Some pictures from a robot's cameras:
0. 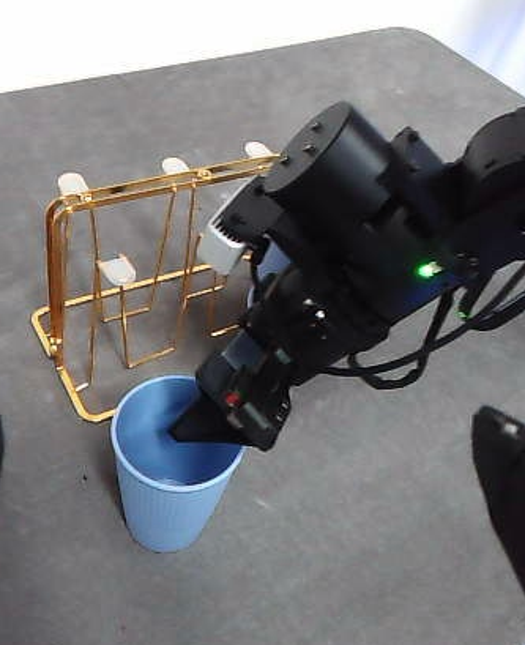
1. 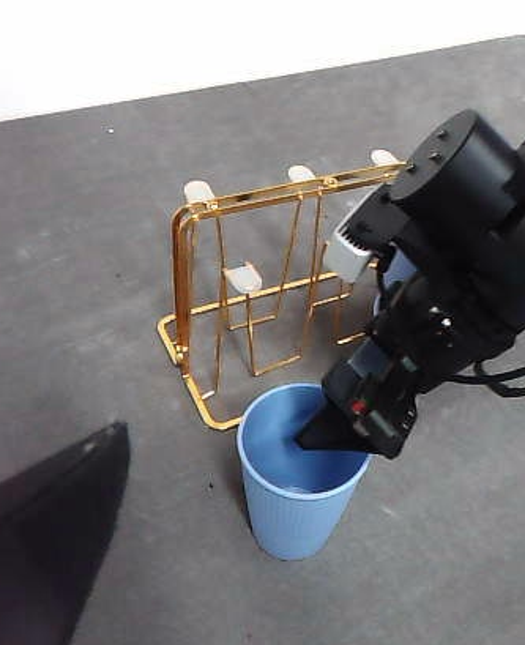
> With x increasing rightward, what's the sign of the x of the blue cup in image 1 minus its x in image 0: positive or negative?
positive
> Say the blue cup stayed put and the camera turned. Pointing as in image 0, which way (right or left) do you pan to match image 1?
left
